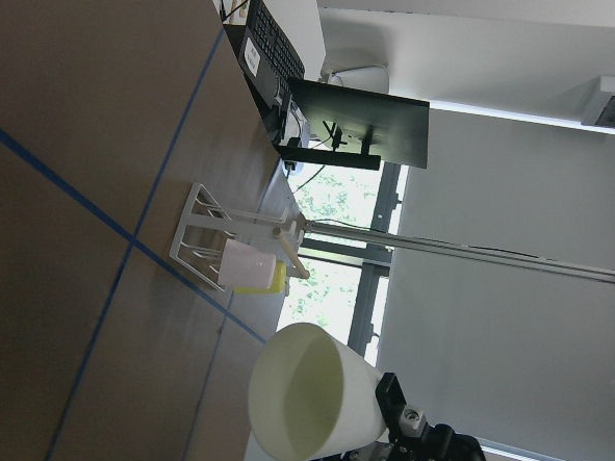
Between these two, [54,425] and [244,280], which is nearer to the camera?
[54,425]

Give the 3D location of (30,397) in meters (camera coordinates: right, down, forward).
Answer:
(-0.310, 0.186, 0.540)

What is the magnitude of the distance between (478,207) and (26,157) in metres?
2.468

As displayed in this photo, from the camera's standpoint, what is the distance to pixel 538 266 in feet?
4.394

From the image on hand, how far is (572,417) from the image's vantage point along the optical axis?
7.581 ft

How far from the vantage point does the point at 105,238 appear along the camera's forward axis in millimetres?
619

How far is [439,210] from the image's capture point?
2.670 m

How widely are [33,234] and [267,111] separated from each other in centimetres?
78.3

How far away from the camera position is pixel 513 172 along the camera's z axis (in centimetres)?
264.4

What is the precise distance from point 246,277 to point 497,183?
2223mm

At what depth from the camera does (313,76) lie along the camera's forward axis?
1709 mm

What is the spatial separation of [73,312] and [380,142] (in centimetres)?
92.0

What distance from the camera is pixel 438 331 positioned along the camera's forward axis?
2.511m

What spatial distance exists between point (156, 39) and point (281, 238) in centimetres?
33.5

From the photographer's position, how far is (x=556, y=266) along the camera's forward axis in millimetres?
1328

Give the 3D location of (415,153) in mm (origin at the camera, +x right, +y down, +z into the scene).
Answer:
(296, -211, 1322)

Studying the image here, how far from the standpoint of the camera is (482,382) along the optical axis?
2415 mm

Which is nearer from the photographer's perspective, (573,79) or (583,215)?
(573,79)

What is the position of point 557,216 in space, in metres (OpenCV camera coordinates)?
(1.314, -0.071, 2.546)

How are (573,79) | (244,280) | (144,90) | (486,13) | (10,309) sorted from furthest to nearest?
(573,79)
(486,13)
(244,280)
(144,90)
(10,309)

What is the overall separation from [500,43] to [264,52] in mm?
1535

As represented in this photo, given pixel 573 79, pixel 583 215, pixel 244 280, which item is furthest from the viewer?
pixel 583 215

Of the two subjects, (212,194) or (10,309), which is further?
(212,194)
